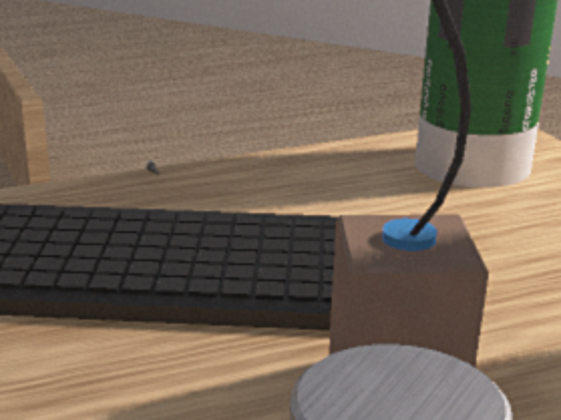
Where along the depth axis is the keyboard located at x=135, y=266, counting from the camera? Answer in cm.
59.5
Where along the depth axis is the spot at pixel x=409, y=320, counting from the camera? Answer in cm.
46.1
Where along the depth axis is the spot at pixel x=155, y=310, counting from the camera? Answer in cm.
56.3
